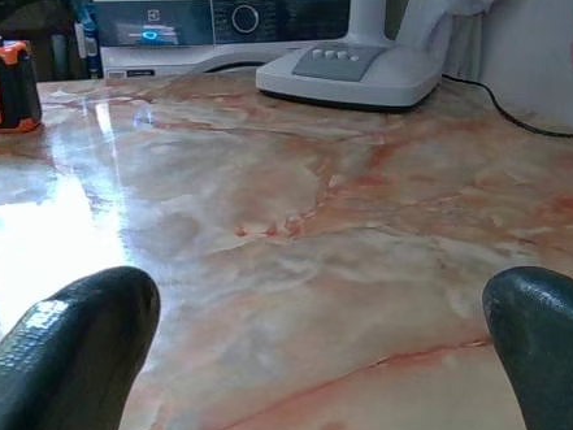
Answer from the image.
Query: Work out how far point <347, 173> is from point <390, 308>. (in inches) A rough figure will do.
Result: 8in
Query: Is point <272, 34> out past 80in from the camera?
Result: no
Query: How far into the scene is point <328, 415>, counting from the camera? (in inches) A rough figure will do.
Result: 9in
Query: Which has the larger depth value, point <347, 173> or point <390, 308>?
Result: point <347, 173>
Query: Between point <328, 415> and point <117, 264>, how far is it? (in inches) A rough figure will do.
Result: 7in
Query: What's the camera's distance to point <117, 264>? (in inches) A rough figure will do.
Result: 14in
